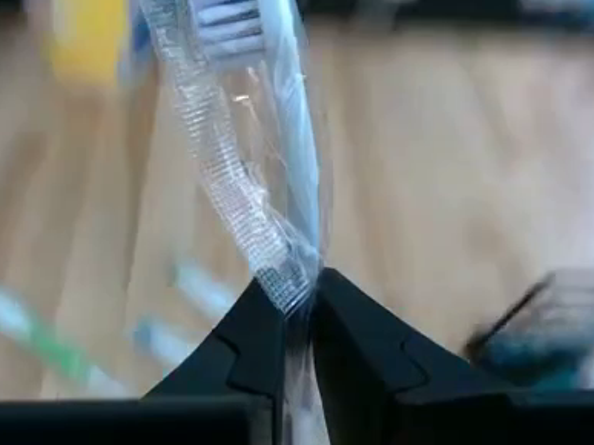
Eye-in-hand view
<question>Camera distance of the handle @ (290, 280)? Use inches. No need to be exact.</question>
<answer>4 in</answer>
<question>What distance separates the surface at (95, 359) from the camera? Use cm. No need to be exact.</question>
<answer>32 cm</answer>
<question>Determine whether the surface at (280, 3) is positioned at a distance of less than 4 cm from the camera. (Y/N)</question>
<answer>N</answer>
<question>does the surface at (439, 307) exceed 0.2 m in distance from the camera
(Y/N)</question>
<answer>Y</answer>
